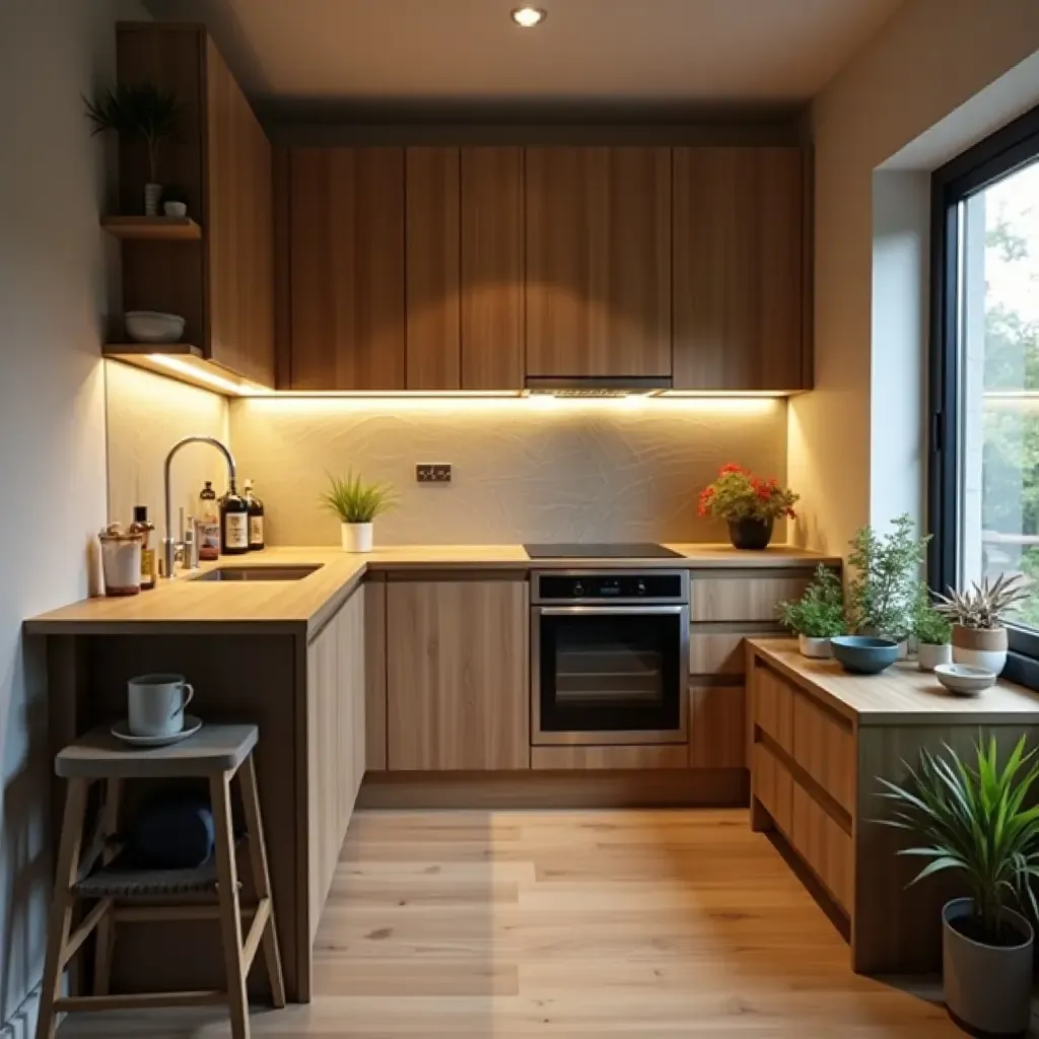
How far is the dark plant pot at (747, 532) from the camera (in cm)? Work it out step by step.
Endpoints: (728, 532), (772, 532)
Actual span ≈ 16.7 cm
Span in pixels = 772 − 728 = 44 px
Focal length ≈ 890 px
Distance = focal length × actual span / span in pixels = 890 × 16.7 / 44 = 337.8 cm
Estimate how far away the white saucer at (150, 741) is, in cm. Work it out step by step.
Endpoints: (110, 732), (202, 724)
Actual span ≈ 18.5 cm
Span in pixels = √((202 − 110)² + (732 − 724)²) = 92 px
Distance = focal length × actual span / span in pixels = 890 × 18.5 / 92 = 179.0 cm
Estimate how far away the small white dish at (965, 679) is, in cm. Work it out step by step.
Endpoints: (934, 670), (994, 684)
Actual span ≈ 15.3 cm
Span in pixels = √((994 − 934)² + (684 − 670)²) = 62 px
Distance = focal length × actual span / span in pixels = 890 × 15.3 / 62 = 219.6 cm
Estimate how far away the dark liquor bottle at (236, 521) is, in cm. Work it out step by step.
Endpoints: (233, 479), (234, 554)
Actual span ≈ 27.4 cm
Span in pixels = √((234 − 233)² + (554 − 479)²) = 75 px
Distance = focal length × actual span / span in pixels = 890 × 27.4 / 75 = 325.1 cm
